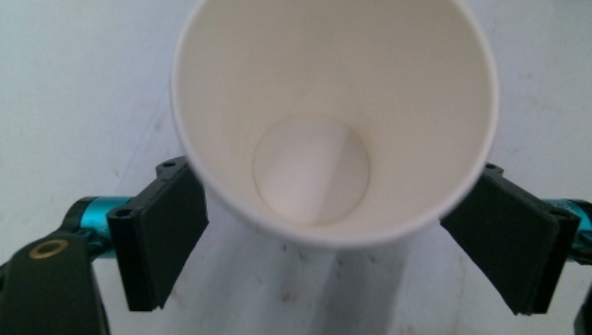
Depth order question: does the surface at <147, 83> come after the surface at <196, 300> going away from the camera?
yes
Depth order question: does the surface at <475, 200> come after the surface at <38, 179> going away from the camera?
no
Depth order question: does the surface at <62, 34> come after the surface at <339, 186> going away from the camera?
yes
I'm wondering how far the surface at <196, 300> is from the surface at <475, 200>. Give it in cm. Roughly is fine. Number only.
11
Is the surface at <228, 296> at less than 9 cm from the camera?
no
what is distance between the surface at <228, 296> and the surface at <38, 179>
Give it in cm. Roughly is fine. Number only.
10
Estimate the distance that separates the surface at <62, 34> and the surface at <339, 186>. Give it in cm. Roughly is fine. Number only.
17
